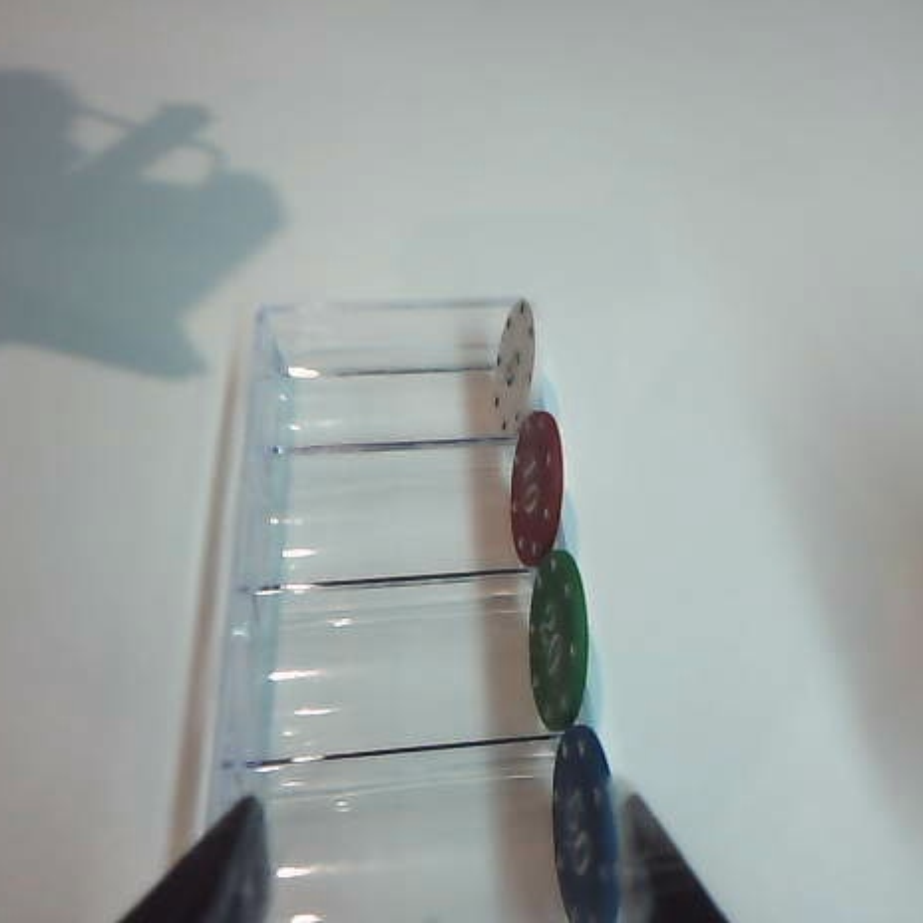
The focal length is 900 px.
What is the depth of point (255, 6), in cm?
39.4
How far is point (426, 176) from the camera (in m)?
0.33
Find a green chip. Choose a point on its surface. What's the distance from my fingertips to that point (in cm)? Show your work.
Where the fingertips would meet: at (443, 795), depth ≈ 9.6 cm
Green chip: at (559, 613), depth ≈ 19.2 cm
Forward = object depth - fingertip depth = 19.2 - 9.6 = 9.6 cm
Right of the fingertips ≈ 1.6 cm
Down from the fingertips ≈ -0.1 cm
Straight-line distance = √(forward² + right² + down²) = √(9.6² + 1.6² + (-0.1)²) = 9.7 cm
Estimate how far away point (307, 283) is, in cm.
29.0
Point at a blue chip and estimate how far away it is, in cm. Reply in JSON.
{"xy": [585, 834], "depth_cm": 16.8}
